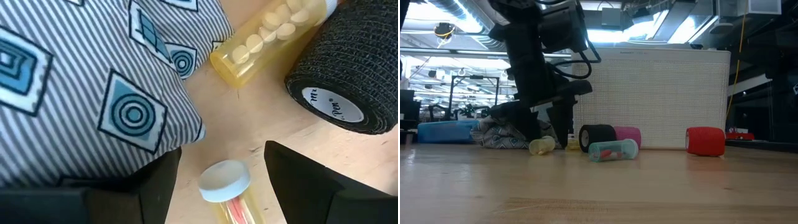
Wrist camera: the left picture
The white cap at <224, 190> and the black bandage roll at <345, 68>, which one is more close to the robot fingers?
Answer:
the white cap
